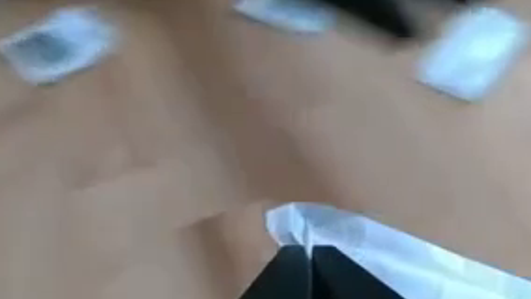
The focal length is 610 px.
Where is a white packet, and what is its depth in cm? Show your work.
Position in the image: (477, 49)
Opposite edges: (444, 28), (502, 76)
Size in pixels = √((502 − 444)² + (76 − 28)²) = 75 px
Actual size ≈ 4.8 cm
Distance = focal length × actual size / size in pixels = 610 × 4.8 / 75 = 39.0 cm
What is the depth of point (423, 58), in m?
0.36
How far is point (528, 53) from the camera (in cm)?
36.6
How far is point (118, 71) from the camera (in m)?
0.35
